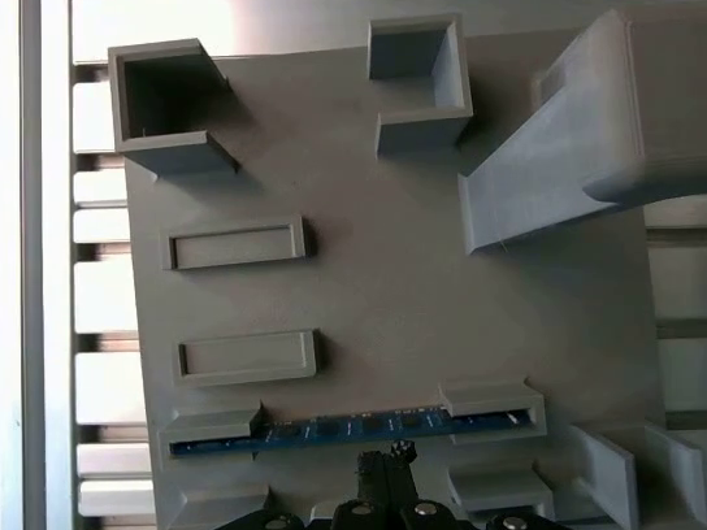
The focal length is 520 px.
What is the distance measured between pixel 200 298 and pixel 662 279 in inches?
7.80

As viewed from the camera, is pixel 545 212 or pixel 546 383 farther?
pixel 546 383

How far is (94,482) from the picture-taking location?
220 millimetres

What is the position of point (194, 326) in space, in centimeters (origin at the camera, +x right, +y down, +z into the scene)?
(-6.7, 2.6, 21.5)

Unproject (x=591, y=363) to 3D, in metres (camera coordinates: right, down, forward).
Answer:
(0.100, 0.041, 0.215)

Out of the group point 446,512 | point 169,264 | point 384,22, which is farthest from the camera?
point 169,264

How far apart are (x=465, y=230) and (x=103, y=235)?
0.514 ft

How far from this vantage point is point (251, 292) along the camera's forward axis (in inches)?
8.47

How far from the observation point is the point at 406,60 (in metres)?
0.20

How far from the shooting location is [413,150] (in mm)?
214

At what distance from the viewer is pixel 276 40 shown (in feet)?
0.74

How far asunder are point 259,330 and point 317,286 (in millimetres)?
30

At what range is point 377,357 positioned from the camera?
214 millimetres

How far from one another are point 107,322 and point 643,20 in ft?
0.72

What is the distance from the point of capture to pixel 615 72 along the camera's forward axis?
0.08m

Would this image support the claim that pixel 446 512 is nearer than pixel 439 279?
Yes

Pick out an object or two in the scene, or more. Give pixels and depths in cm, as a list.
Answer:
- grey holder plate [393,302]: 21.5 cm

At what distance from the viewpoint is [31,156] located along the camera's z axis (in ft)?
0.74
